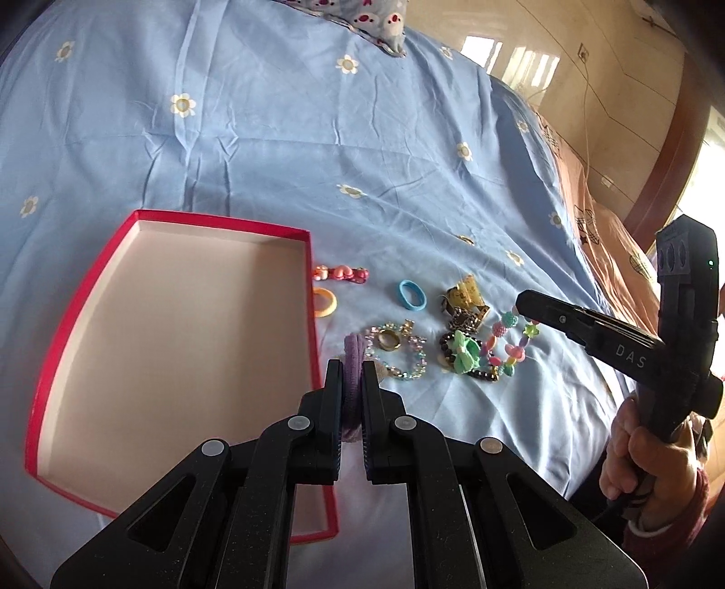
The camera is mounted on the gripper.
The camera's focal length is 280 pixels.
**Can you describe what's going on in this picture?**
A black gripper holds a small purple item over a blue flowered cloth, beside an open tray with a red rim and a scatter of colourful bracelets and hair accessories, while a hand holds another black gripper device at the right.

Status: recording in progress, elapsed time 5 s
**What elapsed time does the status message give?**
5 seconds.

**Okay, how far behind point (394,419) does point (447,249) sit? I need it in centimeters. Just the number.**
31.7

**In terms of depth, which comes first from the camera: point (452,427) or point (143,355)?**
point (143,355)

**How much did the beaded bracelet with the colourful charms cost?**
I can't tell its price from the photo.

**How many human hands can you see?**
Just one.

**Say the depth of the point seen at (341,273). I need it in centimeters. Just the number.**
30.0

